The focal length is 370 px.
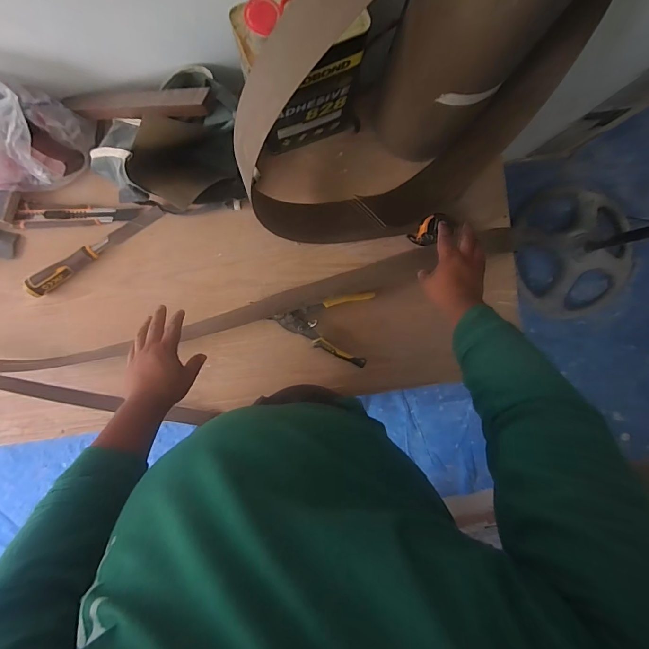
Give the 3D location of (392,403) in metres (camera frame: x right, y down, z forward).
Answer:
(0.252, 0.292, 1.379)

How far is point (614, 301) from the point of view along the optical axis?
56.33 inches

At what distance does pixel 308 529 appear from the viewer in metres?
0.217

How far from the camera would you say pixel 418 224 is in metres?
0.737

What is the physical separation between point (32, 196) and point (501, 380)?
82.4 cm

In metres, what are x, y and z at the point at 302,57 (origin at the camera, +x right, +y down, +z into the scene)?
(-0.024, -0.286, 0.397)

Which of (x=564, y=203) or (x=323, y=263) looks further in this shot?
(x=564, y=203)

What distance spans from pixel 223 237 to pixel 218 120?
0.641 feet

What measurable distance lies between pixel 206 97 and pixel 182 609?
2.080 ft

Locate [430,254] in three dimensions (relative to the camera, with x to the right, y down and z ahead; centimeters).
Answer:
(18.4, -12.2, 64.8)

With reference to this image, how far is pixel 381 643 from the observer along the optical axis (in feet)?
0.521

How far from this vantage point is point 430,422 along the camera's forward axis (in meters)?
1.388

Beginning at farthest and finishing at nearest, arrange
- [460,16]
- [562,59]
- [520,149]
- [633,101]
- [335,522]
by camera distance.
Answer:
[520,149] → [633,101] → [562,59] → [460,16] → [335,522]

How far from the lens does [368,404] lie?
4.459 ft

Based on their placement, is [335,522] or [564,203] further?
[564,203]

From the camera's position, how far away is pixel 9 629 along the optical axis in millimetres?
286

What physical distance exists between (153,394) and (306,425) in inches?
10.00

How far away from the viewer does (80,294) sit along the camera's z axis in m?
0.700

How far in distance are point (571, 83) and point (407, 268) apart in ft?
2.845

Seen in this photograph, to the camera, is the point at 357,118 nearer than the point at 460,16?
No

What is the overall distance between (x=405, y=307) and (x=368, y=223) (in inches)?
6.99

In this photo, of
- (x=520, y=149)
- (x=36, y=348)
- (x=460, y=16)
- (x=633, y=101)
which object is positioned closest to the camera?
(x=460, y=16)

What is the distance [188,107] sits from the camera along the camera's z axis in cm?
55.4
